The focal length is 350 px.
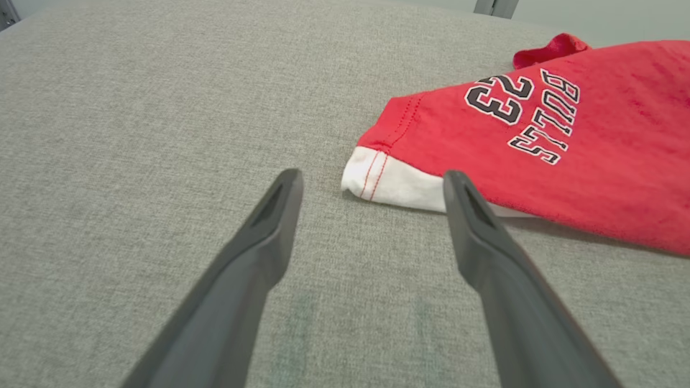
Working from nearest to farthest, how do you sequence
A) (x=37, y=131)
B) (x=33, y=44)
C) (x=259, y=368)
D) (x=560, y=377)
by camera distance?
(x=560, y=377), (x=259, y=368), (x=37, y=131), (x=33, y=44)

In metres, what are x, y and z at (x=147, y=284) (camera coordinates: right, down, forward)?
(-0.079, 0.036, 0.148)

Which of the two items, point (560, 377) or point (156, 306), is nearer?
point (560, 377)

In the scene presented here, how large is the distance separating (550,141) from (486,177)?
4.9 cm

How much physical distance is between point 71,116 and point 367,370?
209 mm

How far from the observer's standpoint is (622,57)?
0.644 ft

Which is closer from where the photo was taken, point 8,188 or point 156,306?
point 156,306

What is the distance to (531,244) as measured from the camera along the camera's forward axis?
167 mm

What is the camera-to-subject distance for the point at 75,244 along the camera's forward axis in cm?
15.5

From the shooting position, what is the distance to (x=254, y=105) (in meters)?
0.213

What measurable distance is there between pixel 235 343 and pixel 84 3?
37.8 centimetres

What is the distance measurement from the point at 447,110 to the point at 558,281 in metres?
0.099

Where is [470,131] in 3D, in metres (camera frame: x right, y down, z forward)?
(0.067, -0.034, 0.180)

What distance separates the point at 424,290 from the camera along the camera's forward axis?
15.2cm

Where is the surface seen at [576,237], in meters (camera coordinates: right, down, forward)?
(0.116, 0.022, 0.169)

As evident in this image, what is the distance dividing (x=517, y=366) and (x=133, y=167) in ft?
0.610

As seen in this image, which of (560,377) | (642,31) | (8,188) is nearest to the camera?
(560,377)

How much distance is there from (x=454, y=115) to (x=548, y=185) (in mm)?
59

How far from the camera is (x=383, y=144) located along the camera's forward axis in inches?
6.79

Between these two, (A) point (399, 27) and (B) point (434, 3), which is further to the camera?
(B) point (434, 3)

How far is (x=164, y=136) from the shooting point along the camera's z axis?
194 mm

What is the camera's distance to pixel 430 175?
0.165 metres

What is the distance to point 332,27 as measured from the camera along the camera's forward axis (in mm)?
287
